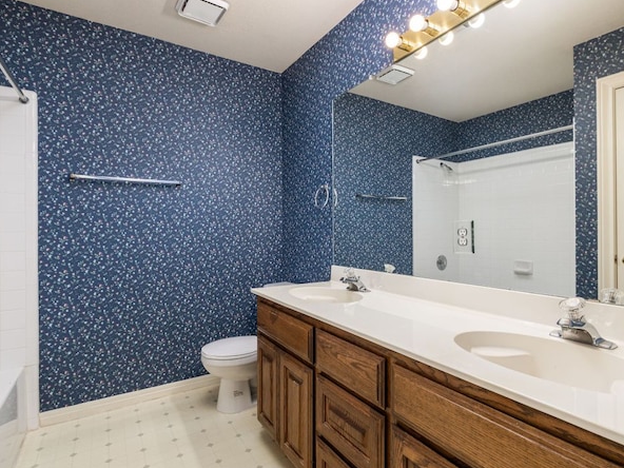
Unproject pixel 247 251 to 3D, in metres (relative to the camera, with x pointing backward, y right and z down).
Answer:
(-2.76, -0.50, 0.14)

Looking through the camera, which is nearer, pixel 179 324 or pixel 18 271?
pixel 18 271

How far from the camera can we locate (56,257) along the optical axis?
2.15m

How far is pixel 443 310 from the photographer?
144 cm

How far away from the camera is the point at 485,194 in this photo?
4.62 feet

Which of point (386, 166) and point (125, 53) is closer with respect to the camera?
point (386, 166)

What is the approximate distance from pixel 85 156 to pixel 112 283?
812 mm

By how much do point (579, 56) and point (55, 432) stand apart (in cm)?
305

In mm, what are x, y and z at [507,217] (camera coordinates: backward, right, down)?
(-1331, 751, -62)

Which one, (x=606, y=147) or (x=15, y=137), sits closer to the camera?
(x=606, y=147)

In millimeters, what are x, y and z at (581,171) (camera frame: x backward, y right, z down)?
(-1106, 863, -201)

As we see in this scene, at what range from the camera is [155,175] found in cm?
242

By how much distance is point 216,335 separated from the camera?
104 inches

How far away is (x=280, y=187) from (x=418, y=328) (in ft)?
6.52

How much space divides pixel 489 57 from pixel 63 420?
117 inches

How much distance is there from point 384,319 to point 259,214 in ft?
5.73

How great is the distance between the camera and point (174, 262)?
2.49 meters

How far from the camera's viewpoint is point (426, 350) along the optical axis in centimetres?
94

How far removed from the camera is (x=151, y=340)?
2.43 meters

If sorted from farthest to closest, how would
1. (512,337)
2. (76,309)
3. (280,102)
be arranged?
(280,102) → (76,309) → (512,337)

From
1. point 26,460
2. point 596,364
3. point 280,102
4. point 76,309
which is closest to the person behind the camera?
point 596,364

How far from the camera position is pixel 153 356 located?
8.00 feet

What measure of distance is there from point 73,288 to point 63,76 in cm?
128
